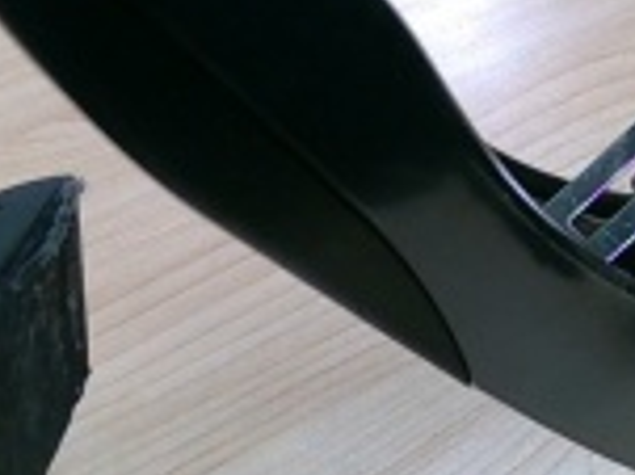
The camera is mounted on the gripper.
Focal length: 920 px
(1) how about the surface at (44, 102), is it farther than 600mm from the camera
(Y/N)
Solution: N
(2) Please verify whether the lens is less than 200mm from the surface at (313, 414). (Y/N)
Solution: N
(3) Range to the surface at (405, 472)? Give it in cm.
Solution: Around 25.5cm.
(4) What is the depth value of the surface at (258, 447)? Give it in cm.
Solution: Around 26.5cm.
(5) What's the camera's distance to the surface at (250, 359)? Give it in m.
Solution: Roughly 0.286m from the viewpoint.
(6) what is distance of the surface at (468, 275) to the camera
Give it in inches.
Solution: It's about 3.6in away.
